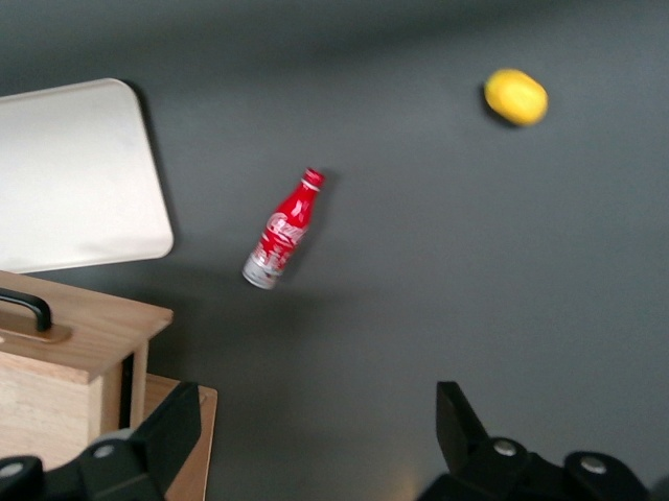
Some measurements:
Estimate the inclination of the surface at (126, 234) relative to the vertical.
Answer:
around 89°
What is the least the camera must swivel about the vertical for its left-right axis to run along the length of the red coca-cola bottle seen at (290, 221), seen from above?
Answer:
around 60°
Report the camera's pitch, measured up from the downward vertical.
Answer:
around 14°
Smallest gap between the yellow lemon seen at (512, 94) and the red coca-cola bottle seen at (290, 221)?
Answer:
around 233 mm
